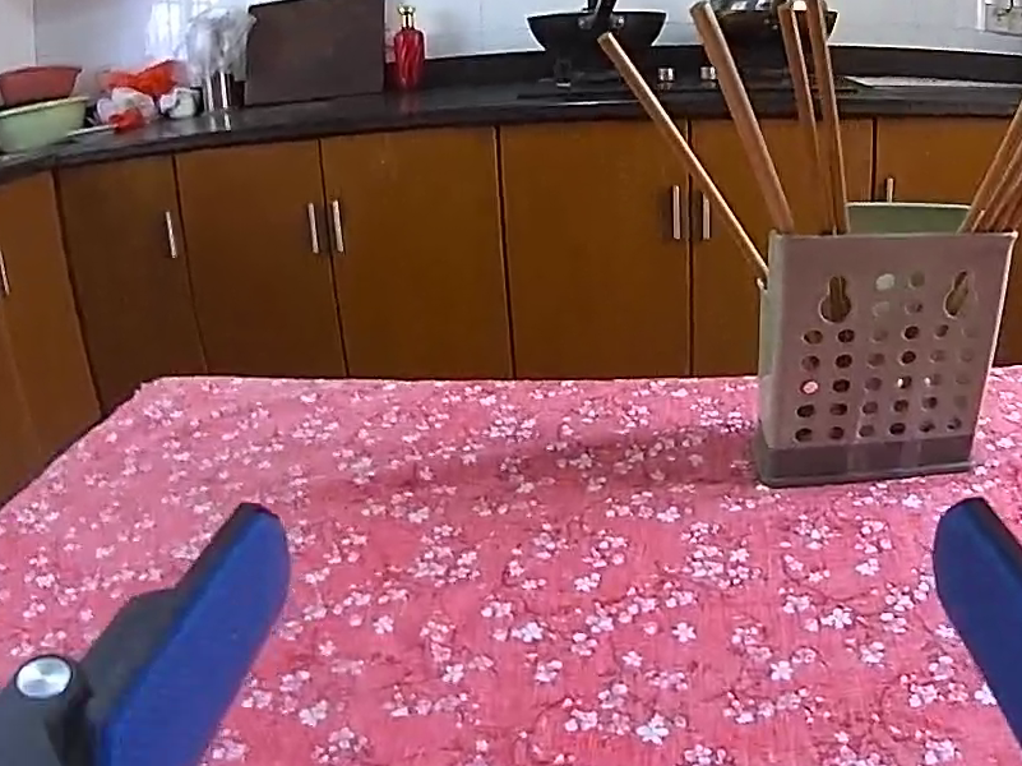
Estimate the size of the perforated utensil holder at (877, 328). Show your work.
Real size ≈ 15.7 cm
Edges: (877, 478), (891, 206)
Size in pixels = √((891 - 877)² + (478 - 206)²) = 272 px
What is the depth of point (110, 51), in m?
2.092
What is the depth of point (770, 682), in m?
0.283
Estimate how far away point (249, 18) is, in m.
1.995
